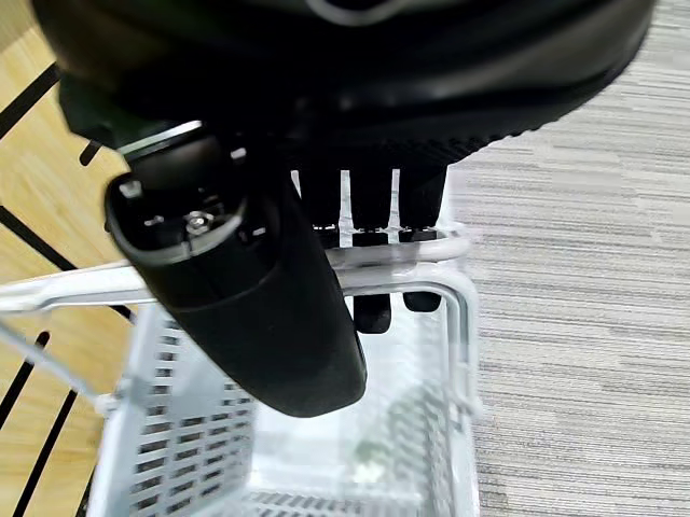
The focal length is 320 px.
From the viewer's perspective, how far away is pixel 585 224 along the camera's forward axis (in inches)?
31.75

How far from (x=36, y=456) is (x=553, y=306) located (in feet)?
2.901

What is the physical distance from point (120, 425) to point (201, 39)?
0.284m

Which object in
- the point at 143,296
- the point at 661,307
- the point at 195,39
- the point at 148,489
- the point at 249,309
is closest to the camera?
the point at 195,39

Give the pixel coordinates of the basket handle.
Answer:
(431, 249)

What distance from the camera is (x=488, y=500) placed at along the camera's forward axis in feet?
1.705

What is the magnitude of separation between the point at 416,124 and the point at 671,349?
86.8cm

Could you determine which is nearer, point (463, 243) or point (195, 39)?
point (195, 39)

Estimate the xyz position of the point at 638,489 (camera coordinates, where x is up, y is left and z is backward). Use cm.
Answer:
(-35.4, -47.3, -51.2)

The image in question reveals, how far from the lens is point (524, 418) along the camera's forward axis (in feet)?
1.897

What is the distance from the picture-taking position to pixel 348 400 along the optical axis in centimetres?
10.2

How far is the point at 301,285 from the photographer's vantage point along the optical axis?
0.066 m

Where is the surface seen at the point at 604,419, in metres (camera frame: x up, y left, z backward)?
(-0.265, -0.458, -0.572)

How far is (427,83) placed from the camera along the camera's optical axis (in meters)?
0.050

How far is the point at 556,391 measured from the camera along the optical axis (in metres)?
0.600

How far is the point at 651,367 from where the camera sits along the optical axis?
2.011ft

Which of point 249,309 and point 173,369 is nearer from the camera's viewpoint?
point 249,309

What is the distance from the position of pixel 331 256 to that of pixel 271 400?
1.77 inches
